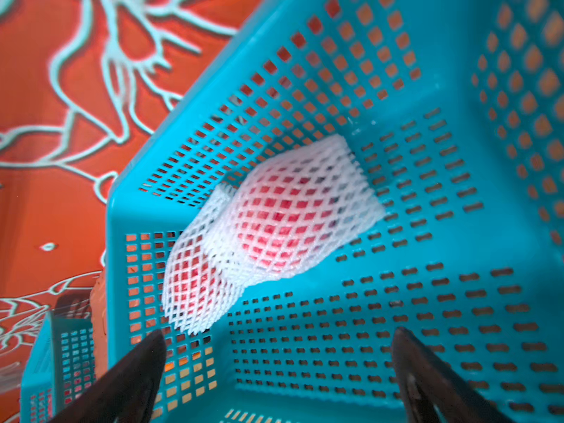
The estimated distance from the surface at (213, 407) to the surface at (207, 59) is 32cm.
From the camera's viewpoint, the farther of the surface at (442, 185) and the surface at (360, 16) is the surface at (442, 185).
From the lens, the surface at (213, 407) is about 24cm away.
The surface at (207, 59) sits 21cm from the camera.
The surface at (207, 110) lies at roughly 16cm from the camera.
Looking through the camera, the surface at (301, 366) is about 21cm away.
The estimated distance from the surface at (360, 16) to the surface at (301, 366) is 24cm.
